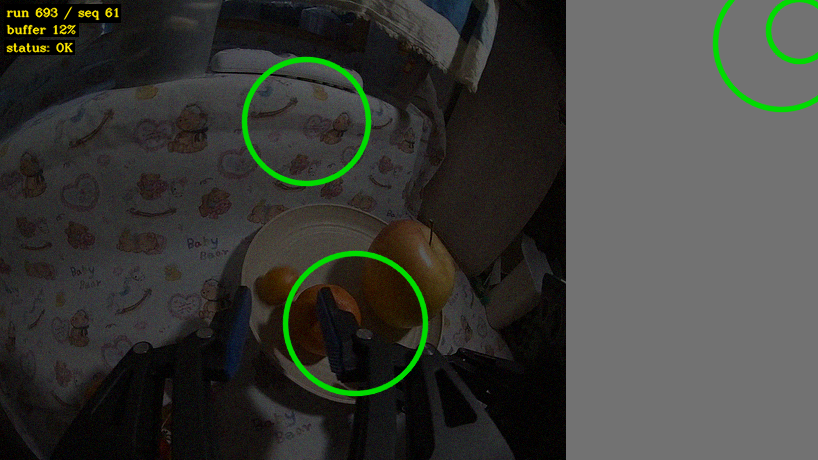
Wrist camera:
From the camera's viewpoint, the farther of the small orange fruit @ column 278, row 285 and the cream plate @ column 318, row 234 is the cream plate.
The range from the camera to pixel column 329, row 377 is 134 mm.
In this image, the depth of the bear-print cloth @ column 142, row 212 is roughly 151 mm.
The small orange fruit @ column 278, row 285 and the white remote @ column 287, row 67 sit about 173 mm from each other.
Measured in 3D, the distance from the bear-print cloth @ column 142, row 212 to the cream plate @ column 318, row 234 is 170 mm.
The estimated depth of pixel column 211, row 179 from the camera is 164 mm.
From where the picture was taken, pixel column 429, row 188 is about 305 mm away.
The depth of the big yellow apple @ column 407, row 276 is 131 mm.
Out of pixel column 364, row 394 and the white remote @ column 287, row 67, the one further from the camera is the white remote @ column 287, row 67.
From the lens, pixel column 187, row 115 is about 118 mm away.
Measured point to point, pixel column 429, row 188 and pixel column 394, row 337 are 271 mm apart.
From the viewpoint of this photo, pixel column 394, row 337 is 164 mm away.
